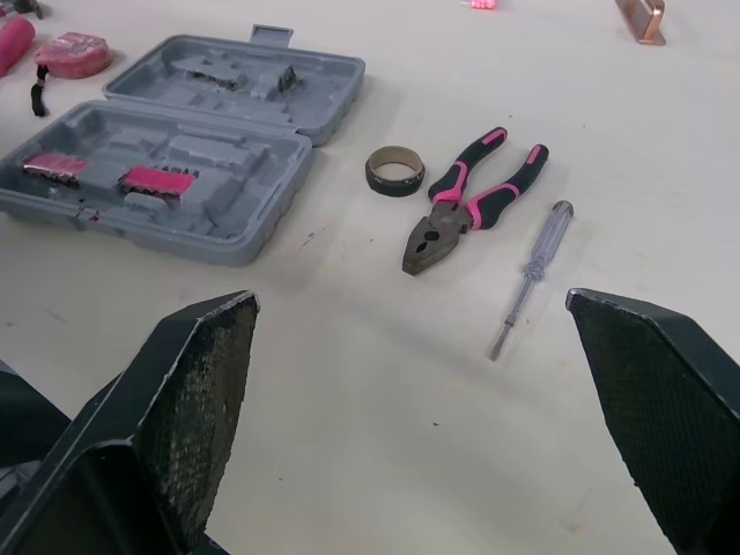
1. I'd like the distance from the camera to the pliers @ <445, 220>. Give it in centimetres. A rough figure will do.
roughly 28 centimetres
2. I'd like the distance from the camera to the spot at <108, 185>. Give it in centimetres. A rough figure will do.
roughly 30 centimetres
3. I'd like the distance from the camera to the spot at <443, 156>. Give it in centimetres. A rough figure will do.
roughly 35 centimetres
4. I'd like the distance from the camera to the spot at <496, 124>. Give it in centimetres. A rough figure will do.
roughly 38 centimetres
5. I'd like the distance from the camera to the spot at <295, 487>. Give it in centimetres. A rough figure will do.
roughly 19 centimetres
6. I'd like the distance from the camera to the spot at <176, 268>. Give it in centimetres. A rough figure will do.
roughly 27 centimetres
